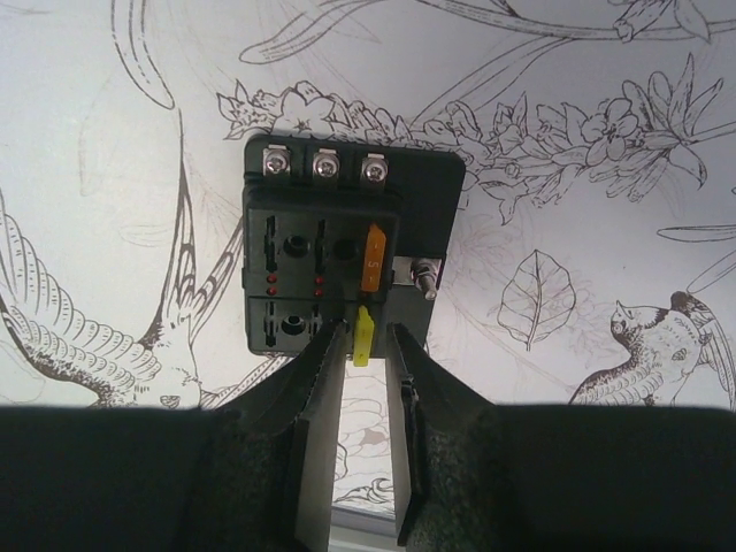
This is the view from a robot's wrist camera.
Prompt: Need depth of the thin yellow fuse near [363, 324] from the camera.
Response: 15.0 cm.

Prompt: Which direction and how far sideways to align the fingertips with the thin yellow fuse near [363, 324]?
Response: 0.3 cm to the right.

